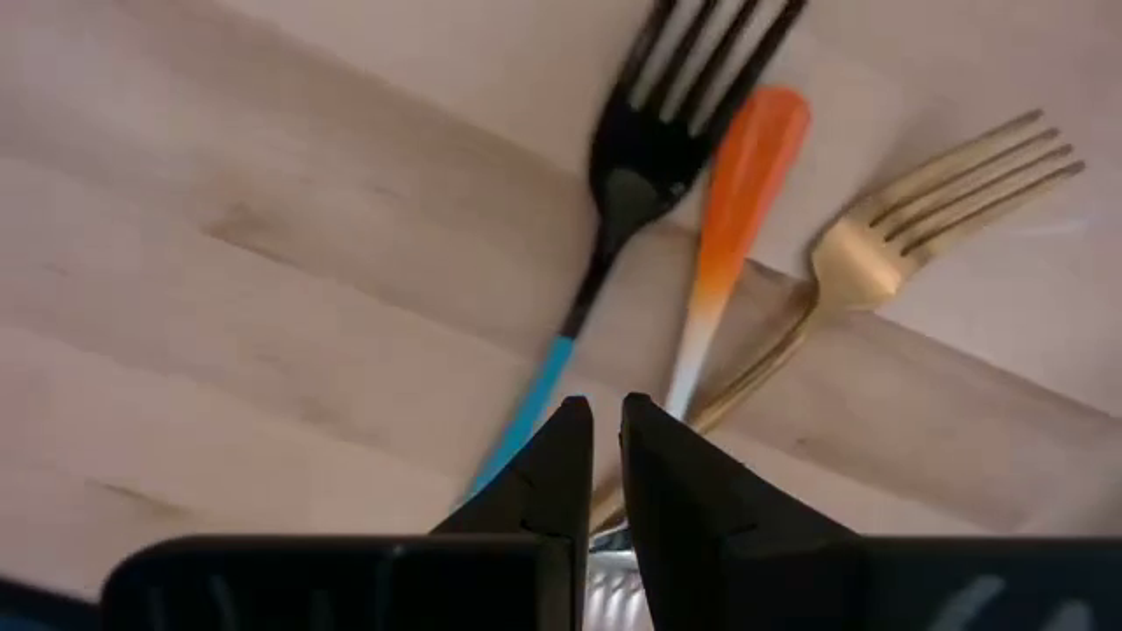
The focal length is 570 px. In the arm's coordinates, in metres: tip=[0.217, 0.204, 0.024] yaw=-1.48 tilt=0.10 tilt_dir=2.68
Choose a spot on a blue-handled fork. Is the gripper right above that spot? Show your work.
Blue-handled fork: pixel (607, 228)
Going straight down, the gripper lands at: (608, 336)
Gap right in the image ≈ -0.002 m
Gap up in the image ≈ 0.027 m
Image right, in the arm's axes = (cos(yaw), sin(yaw)) = (cos(-1.48), sin(-1.48)) = (0.091, -0.996)
Image up, in the arm's axes = (-sin(yaw), cos(yaw)) = (0.996, 0.091)
Move = gap right × image right + gap up × image up = -0.002 × (0.091, -0.996) + 0.027 × (0.996, 0.091) = (0.027, 0.004) m
New position = tip + move = (0.217, 0.204) + (0.027, 0.004) = (0.244, 0.208) m
Length of the move = √(0.027² + 0.004²) = 0.027 m
Lined up (within 0.02 m)? 0.027 ≥ 0.02, so no
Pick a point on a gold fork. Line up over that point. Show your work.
Gold fork: pixel (912, 221)
Going straight down, the gripper lands at: (608, 336)
Gap right in the image ≈ 0.065 m
Gap up in the image ≈ 0.030 m
Image right, in the arm's axes = (cos(yaw), sin(yaw)) = (cos(-1.48), sin(-1.48)) = (0.091, -0.996)
Image up, in the arm's axes = (-sin(yaw), cos(yaw)) = (0.996, 0.091)
Move = gap right × image right + gap up × image up = 0.065 × (0.091, -0.996) + 0.030 × (0.996, 0.091) = (0.036, -0.062) m
New position = tip + move = (0.217, 0.204) + (0.036, -0.062) = (0.253, 0.142) m
Length of the move = √(0.036² + (-0.062)²) = 0.072 m
Lined up to begin with (within 0.02 m)? 0.072 ≥ 0.02, so no
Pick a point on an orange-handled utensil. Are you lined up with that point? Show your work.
Orange-handled utensil: pixel (733, 184)
Going straight down, the gripper lands at: (608, 336)
Gap right in the image ≈ 0.025 m
Gap up in the image ≈ 0.038 m
Image right, in the arm's axes = (cos(yaw), sin(yaw)) = (cos(-1.48), sin(-1.48)) = (0.091, -0.996)
Image up, in the arm's axes = (-sin(yaw), cos(yaw)) = (0.996, 0.091)
Move = gap right × image right + gap up × image up = 0.025 × (0.091, -0.996) + 0.038 × (0.996, 0.091) = (0.040, -0.021) m
New position = tip + move = (0.217, 0.204) + (0.040, -0.021) = (0.257, 0.183) m
Length of the move = √(0.040² + (-0.021)²) = 0.045 m
Lined up (within 0.02 m)? 0.045 ≥ 0.02, so no
